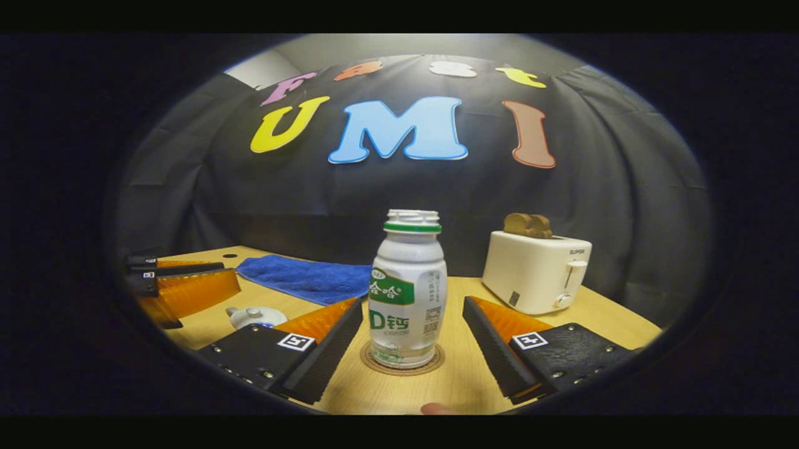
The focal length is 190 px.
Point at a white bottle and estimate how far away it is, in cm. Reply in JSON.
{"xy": [409, 270], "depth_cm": 12.4}
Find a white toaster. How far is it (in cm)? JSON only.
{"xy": [534, 273], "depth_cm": 23.1}
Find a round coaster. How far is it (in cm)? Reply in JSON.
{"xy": [367, 359], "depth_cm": 16.3}
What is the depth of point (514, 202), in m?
0.40
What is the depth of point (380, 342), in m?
0.14
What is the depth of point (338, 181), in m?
0.46
